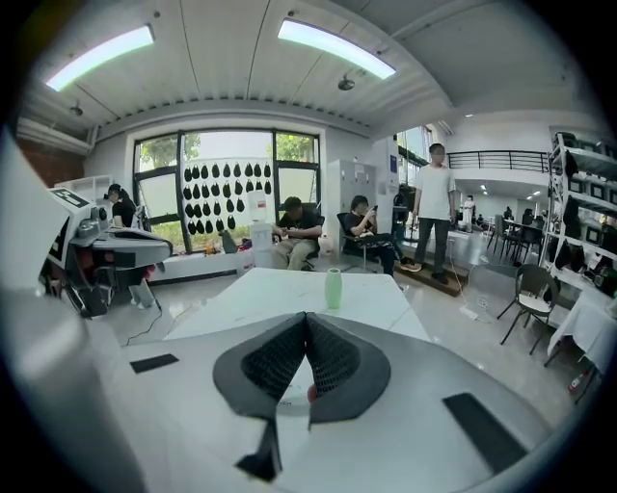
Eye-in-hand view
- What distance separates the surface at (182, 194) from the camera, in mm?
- Close to 1931 millimetres.
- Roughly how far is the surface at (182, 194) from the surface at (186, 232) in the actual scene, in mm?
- That's roughly 668 millimetres.
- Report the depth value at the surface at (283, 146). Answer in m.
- Approximately 2.475 metres.
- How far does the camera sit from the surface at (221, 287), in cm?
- Maybe 188.4 centimetres.
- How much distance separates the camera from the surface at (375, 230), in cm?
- The camera is 207.1 centimetres from the surface at (375, 230).
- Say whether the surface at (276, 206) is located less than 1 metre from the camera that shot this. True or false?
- false
